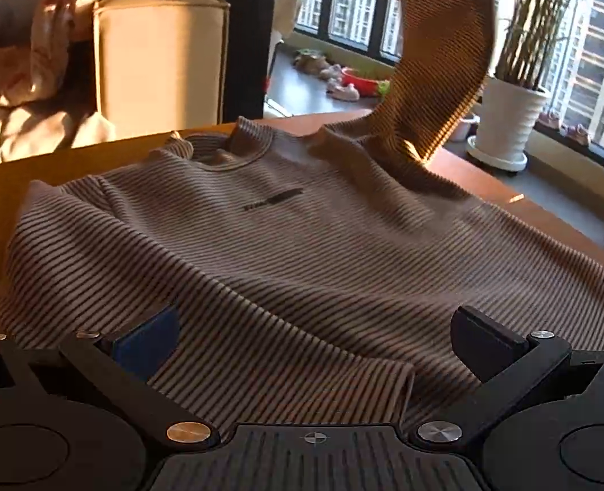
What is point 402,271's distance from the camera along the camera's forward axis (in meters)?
0.27

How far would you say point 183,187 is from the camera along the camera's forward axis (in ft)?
1.02

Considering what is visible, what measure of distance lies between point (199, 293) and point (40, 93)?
0.68 metres

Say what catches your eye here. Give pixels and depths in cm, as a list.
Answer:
- potted plant (512,114): 166.9 cm
- striped sweater (313,251): 27.3 cm

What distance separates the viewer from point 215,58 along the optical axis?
0.71 metres

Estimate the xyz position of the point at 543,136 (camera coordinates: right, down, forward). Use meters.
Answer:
(1.218, -0.529, 1.853)

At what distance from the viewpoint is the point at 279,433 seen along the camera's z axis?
0.211 ft

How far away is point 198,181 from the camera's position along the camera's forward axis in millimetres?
321

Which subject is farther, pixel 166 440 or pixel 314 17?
pixel 314 17

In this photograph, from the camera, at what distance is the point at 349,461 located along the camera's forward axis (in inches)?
2.25

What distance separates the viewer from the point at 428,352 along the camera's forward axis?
0.21m

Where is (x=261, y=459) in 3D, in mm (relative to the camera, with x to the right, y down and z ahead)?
(-6, 32, 58)

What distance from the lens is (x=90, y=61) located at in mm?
681

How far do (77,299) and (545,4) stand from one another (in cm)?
200.3

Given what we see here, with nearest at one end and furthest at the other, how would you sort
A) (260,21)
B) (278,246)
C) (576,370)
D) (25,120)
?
(576,370) < (278,246) < (25,120) < (260,21)

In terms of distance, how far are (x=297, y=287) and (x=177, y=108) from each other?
612mm

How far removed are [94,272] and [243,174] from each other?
0.575ft

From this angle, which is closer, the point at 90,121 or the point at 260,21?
the point at 90,121
